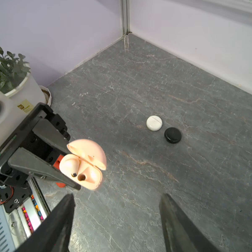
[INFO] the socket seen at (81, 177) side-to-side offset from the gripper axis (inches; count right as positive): -1.4
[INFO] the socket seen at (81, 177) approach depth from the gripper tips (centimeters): 4.7
